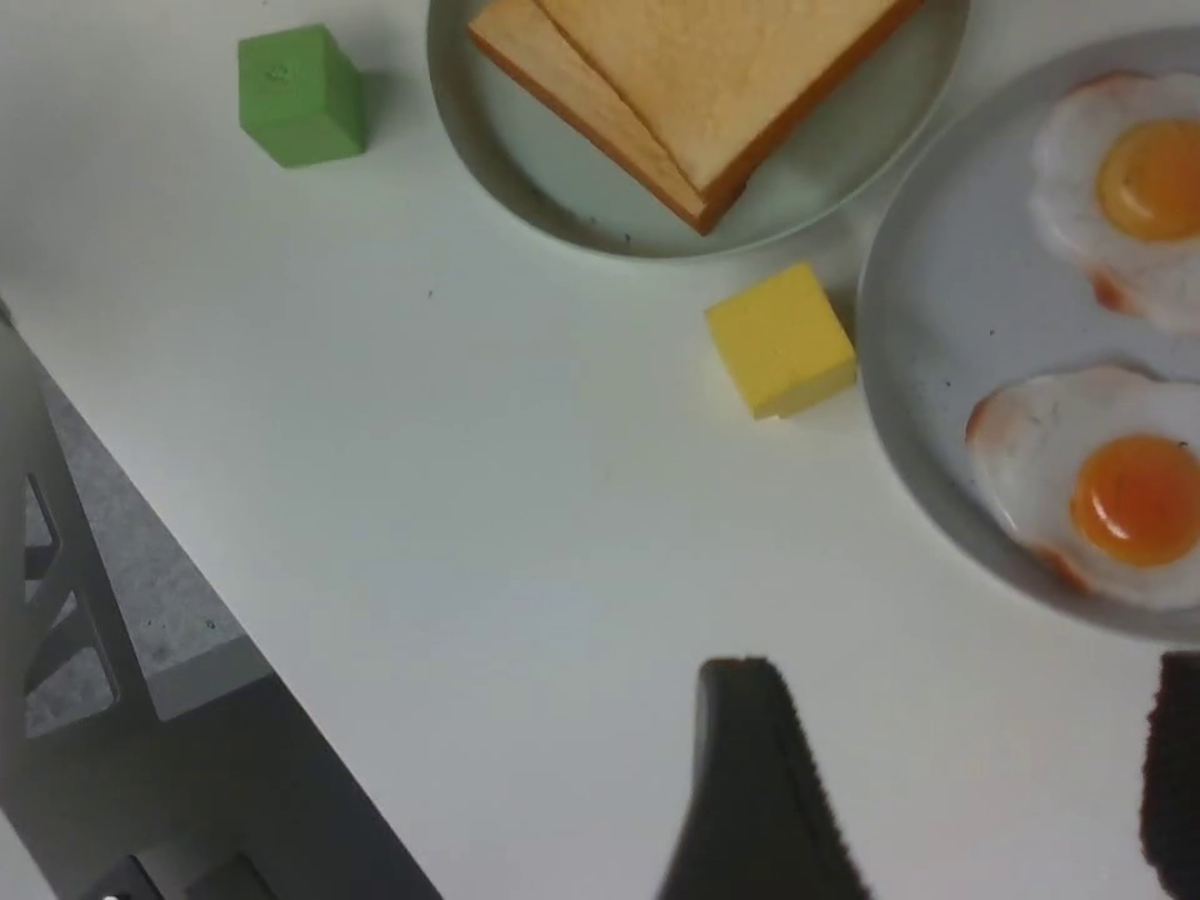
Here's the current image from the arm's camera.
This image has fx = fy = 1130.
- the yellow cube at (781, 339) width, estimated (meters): 0.035
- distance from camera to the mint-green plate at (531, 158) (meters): 0.418
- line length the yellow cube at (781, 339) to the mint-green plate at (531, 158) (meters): 0.126
